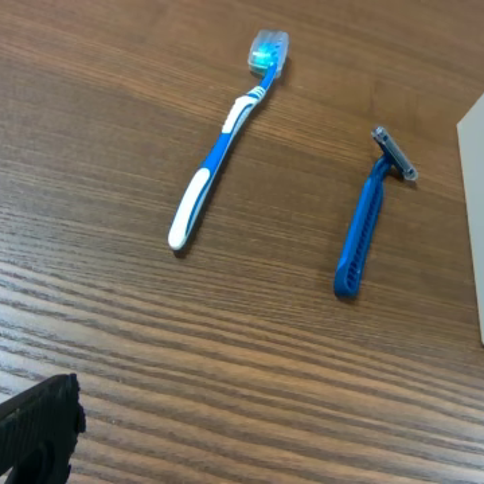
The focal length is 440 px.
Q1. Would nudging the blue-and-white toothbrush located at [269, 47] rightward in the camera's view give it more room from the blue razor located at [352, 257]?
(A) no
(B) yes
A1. A

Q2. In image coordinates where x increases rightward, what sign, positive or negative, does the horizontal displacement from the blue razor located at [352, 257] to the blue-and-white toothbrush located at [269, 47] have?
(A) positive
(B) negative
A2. B

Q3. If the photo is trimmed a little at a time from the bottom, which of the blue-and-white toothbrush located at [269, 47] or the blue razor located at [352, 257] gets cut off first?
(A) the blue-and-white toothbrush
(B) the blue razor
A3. B

